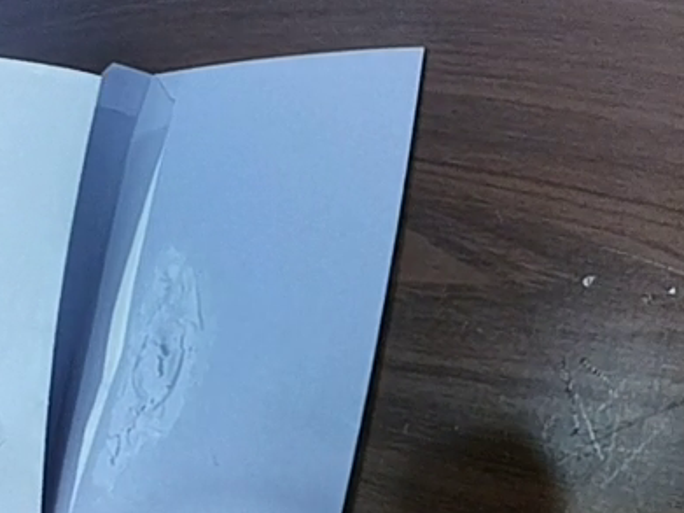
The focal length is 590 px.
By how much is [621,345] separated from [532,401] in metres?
0.026

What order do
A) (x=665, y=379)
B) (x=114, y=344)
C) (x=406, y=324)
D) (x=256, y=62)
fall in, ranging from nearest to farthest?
(x=665, y=379)
(x=406, y=324)
(x=114, y=344)
(x=256, y=62)

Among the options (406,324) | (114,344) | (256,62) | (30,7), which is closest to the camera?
(406,324)

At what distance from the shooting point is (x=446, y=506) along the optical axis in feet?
0.444

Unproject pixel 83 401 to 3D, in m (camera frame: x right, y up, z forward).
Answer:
(-0.086, -0.048, 0.180)

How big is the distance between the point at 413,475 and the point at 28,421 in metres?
0.121

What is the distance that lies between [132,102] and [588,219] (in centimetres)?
17.6

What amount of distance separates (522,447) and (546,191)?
6.7 cm

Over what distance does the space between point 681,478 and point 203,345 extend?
0.136m

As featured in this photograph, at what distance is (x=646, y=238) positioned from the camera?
0.461 ft

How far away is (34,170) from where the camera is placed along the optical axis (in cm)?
17.3

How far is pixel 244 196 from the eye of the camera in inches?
7.36

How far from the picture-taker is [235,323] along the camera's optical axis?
172 millimetres

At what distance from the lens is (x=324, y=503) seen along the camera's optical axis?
0.144 m

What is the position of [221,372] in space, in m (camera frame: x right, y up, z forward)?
(-0.035, -0.033, 0.168)

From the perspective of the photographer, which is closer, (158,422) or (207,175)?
(158,422)

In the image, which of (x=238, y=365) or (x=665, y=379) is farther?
(x=238, y=365)

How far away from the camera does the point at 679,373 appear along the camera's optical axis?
12.7 centimetres

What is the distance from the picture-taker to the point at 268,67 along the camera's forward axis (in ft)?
0.670

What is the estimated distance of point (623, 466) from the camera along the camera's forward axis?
12.4 centimetres

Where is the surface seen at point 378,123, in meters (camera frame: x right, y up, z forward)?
(0.012, 0.041, 0.179)

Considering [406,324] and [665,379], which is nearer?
[665,379]

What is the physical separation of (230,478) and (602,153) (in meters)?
0.137
